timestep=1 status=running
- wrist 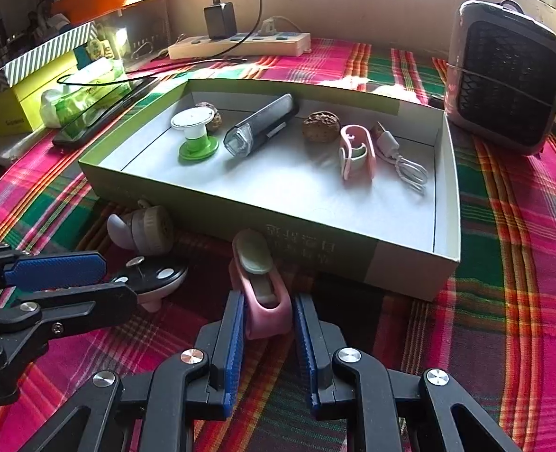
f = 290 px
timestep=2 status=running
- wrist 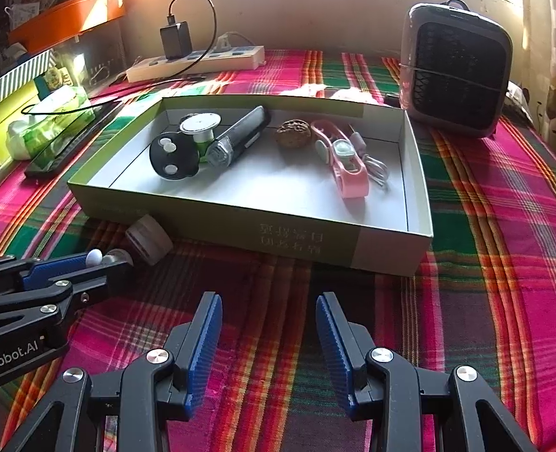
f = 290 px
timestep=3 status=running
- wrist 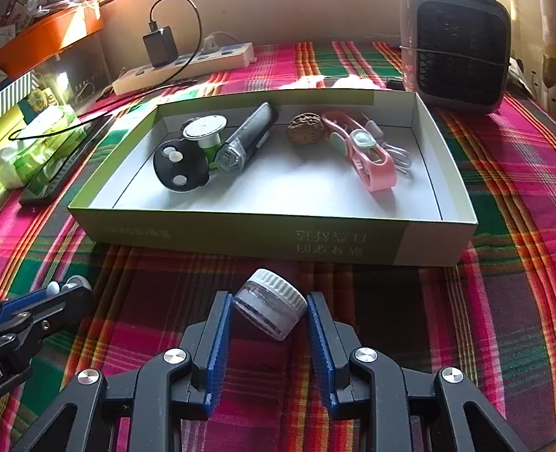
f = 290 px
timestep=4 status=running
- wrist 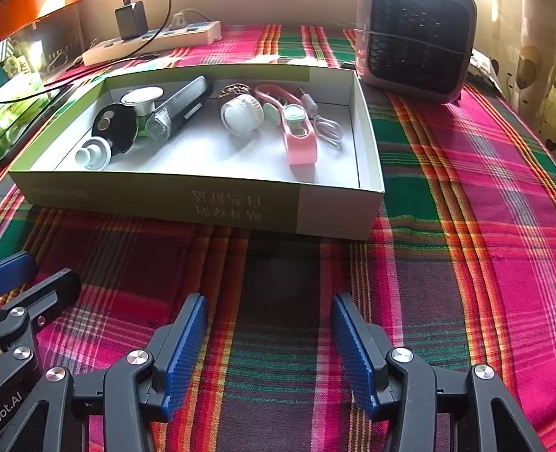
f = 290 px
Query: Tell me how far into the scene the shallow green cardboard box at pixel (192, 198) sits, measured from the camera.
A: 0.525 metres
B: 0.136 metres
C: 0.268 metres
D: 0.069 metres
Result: B
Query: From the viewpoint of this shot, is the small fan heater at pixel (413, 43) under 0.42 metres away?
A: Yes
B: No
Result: A
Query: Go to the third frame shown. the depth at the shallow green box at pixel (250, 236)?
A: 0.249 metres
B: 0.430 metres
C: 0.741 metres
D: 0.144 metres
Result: D
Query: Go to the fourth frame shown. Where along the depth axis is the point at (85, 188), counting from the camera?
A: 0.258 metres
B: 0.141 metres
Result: B
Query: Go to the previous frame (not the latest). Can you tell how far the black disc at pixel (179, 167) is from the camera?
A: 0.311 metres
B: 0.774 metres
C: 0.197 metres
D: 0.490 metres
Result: C
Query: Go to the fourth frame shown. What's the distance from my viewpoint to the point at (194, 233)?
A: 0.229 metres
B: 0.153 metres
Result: B
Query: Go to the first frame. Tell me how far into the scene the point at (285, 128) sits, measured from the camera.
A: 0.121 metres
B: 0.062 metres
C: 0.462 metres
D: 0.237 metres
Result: D
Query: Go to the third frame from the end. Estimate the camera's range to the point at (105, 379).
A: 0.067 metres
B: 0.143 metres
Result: A
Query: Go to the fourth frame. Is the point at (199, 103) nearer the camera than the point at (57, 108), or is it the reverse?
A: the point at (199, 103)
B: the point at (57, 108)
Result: A
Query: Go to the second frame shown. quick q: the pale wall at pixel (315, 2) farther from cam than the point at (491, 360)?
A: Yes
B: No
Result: A
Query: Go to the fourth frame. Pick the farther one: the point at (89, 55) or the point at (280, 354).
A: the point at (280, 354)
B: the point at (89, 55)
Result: B
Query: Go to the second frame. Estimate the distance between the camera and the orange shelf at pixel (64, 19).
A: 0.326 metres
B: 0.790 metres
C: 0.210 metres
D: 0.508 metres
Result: A
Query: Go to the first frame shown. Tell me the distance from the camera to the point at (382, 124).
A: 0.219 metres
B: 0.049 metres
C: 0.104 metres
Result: A
